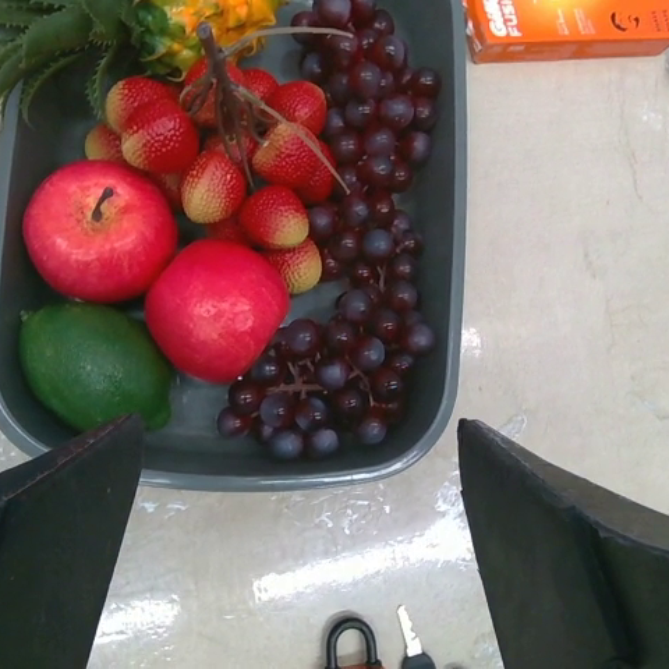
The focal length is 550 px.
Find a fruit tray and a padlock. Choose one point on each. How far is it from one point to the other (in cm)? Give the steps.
Fruit tray: at (187, 456), depth ≈ 31.4 cm
Padlock: at (349, 623), depth ≈ 34.0 cm
Gap across the image ≈ 14.6 cm
Depth gap = 34.0 - 31.4 = 2.6 cm
Straight-line distance = √(gap across the image² + depth gap²) = √(14.6² + 2.6²) = 14.8 cm
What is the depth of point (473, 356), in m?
0.387
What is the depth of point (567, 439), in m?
0.395
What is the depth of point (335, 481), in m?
0.292
